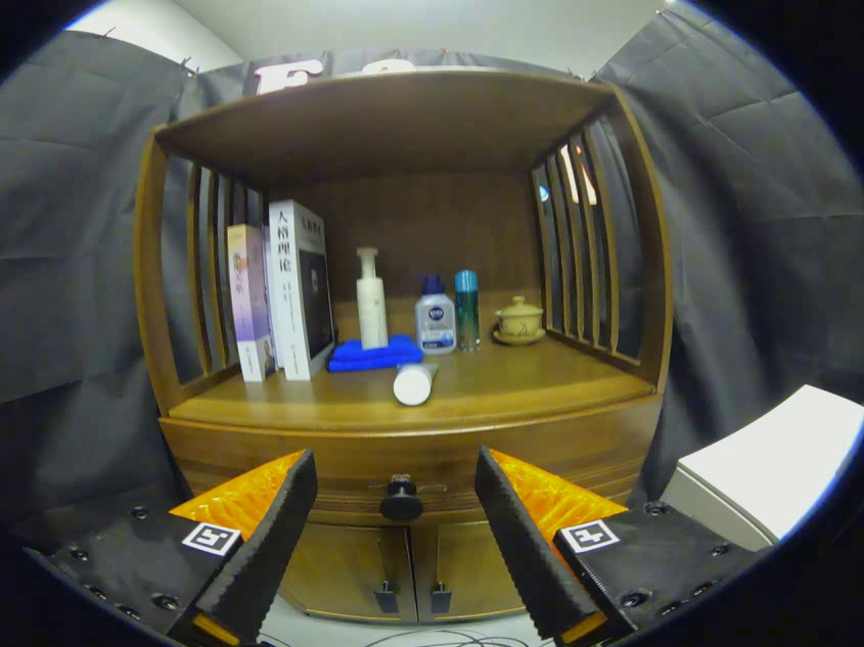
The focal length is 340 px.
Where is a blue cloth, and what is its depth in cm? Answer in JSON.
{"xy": [354, 359], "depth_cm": 45.8}
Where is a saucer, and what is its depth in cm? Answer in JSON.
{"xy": [503, 338], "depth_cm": 52.8}
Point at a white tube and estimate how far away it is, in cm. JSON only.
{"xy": [413, 382], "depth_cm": 31.5}
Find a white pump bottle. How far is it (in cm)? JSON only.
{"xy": [372, 316], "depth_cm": 51.5}
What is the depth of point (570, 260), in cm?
48.1
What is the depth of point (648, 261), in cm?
26.2
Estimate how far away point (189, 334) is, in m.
0.798
